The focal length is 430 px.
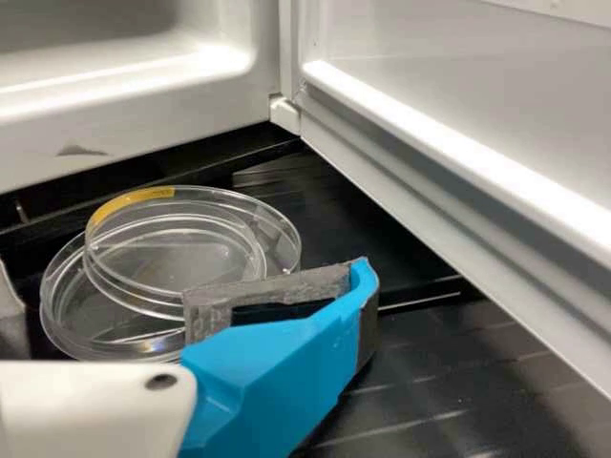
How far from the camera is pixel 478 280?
5.78 inches

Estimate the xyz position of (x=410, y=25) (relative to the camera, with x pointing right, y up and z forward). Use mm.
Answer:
(35, 68, 144)

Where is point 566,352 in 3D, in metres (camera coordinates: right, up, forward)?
(0.074, -0.035, 0.121)

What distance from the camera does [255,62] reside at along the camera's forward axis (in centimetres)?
25.1

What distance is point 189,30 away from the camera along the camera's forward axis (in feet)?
0.98

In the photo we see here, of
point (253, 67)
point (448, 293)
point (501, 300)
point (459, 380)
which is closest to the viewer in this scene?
point (501, 300)

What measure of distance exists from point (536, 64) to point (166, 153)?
206mm

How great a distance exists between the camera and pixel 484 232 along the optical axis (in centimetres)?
13.4

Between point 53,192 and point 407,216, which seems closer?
point 407,216

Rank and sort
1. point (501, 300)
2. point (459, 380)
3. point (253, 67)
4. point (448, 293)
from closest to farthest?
1. point (501, 300)
2. point (459, 380)
3. point (448, 293)
4. point (253, 67)

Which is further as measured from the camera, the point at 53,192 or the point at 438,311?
the point at 53,192

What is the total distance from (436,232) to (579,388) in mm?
79

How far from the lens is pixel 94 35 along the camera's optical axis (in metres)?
0.31

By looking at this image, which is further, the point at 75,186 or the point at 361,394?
the point at 75,186

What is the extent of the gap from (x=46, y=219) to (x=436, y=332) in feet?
0.62

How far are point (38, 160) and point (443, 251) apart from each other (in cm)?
18.9

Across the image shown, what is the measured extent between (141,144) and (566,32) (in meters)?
0.20

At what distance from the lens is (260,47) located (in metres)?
0.25

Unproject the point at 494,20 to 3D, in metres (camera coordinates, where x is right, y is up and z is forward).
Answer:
(0.050, 0.054, 0.113)

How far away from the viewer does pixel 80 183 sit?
23.7 centimetres

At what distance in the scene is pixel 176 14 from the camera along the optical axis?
0.31m

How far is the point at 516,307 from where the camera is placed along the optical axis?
0.13m
